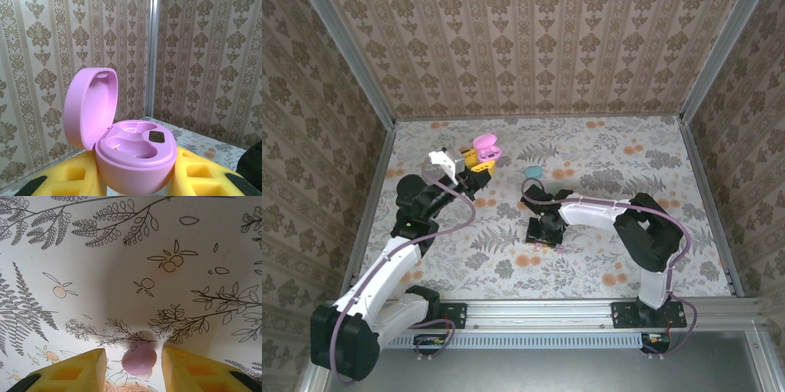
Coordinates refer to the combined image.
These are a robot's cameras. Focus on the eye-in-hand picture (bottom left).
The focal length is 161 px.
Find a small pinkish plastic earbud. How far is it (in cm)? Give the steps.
Pixel: (139, 360)
Edge pixels: (133, 375), (145, 342)
Span in pixels = √((145 − 133)² + (375 − 342)²) = 35 px
Real span ≈ 1.9 cm
Depth = focal length × real span / span in pixels = 161 × 1.9 / 35 = 8.7 cm
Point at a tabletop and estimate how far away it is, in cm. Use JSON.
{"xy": [123, 257], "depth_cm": 7.1}
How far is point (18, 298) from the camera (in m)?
0.105
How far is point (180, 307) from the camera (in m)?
0.076
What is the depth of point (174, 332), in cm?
8.4
